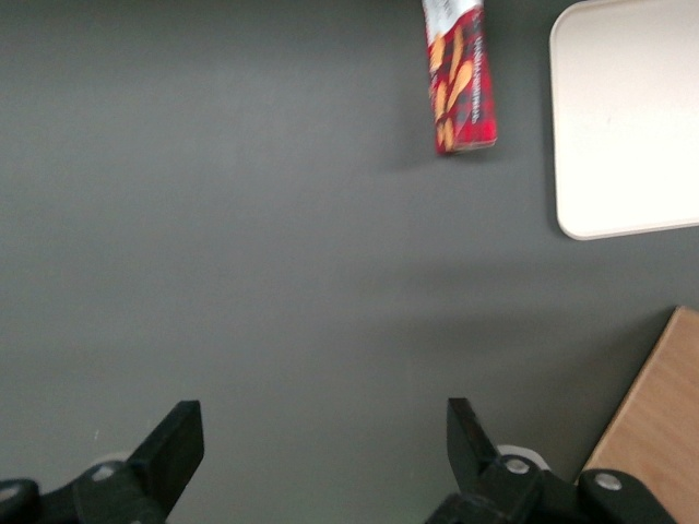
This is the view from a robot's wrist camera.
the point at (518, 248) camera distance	53.7 centimetres
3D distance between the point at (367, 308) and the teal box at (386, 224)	no teal box in view
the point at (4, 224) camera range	55.7 centimetres
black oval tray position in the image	not in the image
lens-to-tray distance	49.5 centimetres
